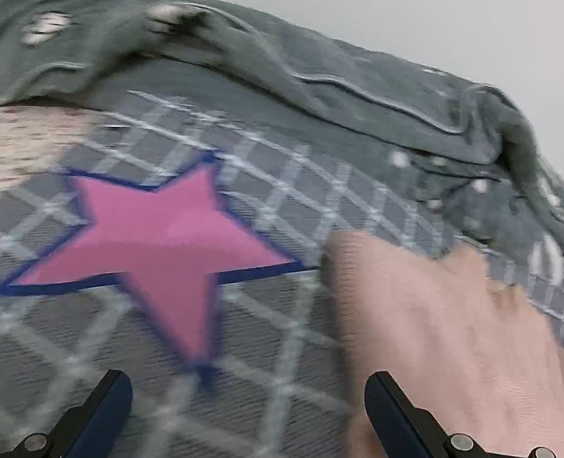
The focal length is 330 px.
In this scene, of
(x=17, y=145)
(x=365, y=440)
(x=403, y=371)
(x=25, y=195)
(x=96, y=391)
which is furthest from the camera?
(x=17, y=145)

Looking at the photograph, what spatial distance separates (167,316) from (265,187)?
0.14 meters

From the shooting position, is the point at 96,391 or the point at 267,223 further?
the point at 267,223

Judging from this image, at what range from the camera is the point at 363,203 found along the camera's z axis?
0.938 ft

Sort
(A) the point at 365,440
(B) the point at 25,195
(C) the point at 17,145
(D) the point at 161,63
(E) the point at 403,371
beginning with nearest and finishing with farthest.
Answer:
1. (A) the point at 365,440
2. (E) the point at 403,371
3. (B) the point at 25,195
4. (C) the point at 17,145
5. (D) the point at 161,63

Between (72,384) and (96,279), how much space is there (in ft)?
0.19

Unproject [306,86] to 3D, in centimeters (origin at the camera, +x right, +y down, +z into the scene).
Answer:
(2.9, -15.3, 32.9)

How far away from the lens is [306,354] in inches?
6.15

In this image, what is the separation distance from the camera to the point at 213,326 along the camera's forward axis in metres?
0.14

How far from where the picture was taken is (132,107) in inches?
10.43

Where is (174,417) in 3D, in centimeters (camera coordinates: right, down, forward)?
(-3.9, 6.9, 10.2)

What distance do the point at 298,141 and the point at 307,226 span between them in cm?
10.6

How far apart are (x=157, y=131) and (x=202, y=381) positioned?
0.688 feet

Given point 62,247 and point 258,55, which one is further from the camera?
point 258,55

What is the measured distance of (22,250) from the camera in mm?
135

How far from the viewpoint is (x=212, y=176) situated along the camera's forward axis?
239 millimetres

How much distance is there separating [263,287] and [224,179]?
97mm

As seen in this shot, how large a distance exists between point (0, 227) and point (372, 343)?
0.21 m

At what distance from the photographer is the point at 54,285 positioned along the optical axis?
127 millimetres

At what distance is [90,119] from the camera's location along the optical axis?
0.31 m

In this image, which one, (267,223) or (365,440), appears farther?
(267,223)

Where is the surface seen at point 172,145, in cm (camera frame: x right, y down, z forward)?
(-8.5, -6.9, 24.8)

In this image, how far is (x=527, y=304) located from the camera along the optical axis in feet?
0.99
